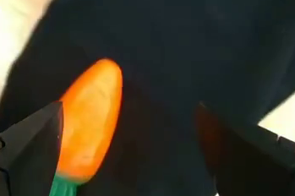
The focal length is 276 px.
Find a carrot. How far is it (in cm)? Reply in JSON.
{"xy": [89, 118], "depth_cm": 15.0}
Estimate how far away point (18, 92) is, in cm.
17.0
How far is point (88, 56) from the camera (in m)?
0.174
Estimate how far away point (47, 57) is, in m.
0.172
